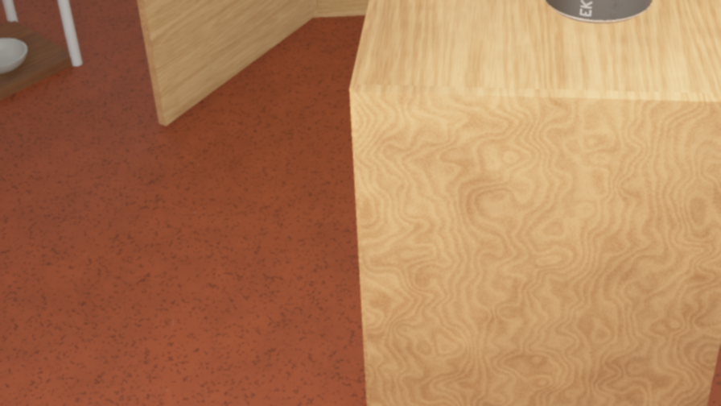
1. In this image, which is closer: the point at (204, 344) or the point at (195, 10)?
the point at (204, 344)
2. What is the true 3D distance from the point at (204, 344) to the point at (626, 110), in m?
~0.75 metres
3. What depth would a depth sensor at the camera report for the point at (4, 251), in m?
~1.56 metres
